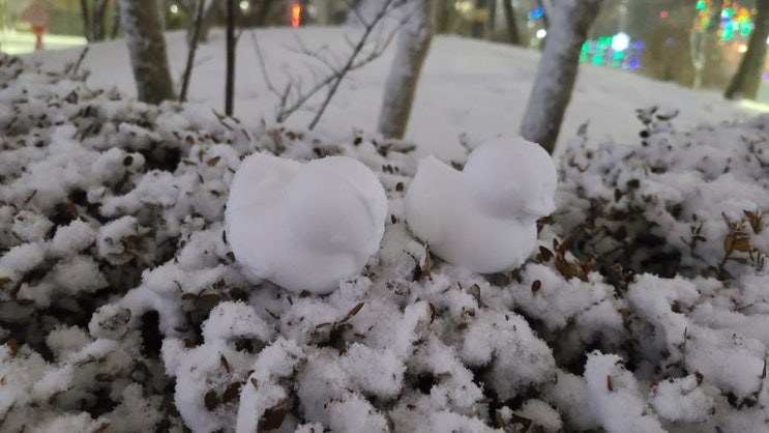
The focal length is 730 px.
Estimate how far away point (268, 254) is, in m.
0.350
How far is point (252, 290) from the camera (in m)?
0.362
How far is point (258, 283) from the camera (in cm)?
36.2
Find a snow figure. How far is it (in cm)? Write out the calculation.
Pixel: (303, 220)
Endpoints: (227, 222), (384, 218)
Apparent span = sqrt((384 - 227)**2 + (222 - 218)**2) = 157 px
Actual span ~ 7.5 cm
Depth = focal length * actual span / apparent span = 730 * 7.5 / 157 = 34.9 cm
